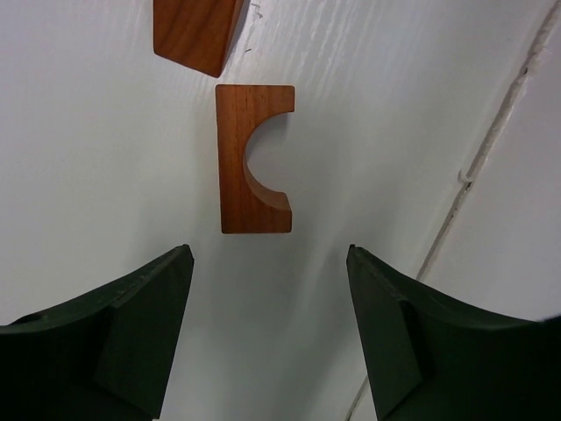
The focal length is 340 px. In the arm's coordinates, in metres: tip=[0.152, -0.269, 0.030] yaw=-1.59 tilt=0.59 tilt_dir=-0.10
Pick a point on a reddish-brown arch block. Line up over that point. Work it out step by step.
Reddish-brown arch block: pixel (252, 208)
Where the gripper would land: (267, 232)
Offset right in the image ≈ -0.006 m
Offset up in the image ≈ 0.021 m
Image right, in the arm's axes = (cos(yaw), sin(yaw)) = (cos(-1.59), sin(-1.59)) = (-0.019, -1.000)
Image up, in the arm's axes = (-sin(yaw), cos(yaw)) = (1.000, -0.019)
Move = offset right · image right + offset up · image up = -0.006 · (-0.019, -1.000) + 0.021 · (1.000, -0.019) = (0.021, 0.006) m
Goal = tip + move = (0.152, -0.269) + (0.021, 0.006) = (0.173, -0.263) m
Length of the move = √(0.021² + 0.006²) = 0.022 m
Lined up to begin with (within 0.02 m)? 0.022 ≥ 0.02, so no
